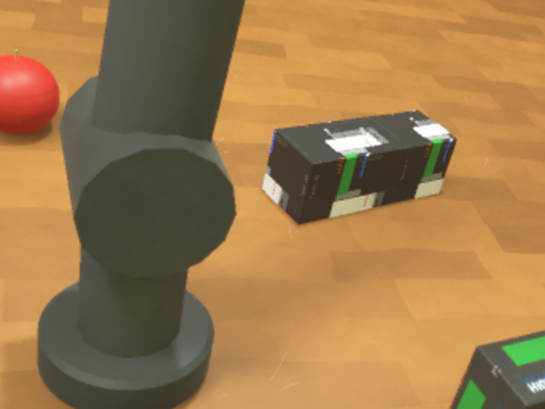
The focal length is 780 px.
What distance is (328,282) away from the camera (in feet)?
2.225

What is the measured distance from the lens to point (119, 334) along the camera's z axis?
0.509m

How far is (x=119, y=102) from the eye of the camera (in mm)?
427

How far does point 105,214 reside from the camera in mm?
433

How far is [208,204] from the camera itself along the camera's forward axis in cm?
44.8
